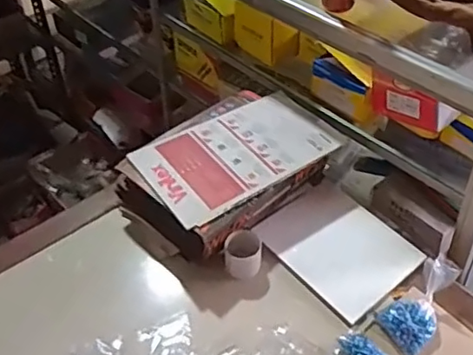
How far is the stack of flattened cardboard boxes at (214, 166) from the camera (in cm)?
106.2
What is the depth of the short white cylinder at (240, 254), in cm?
94.8
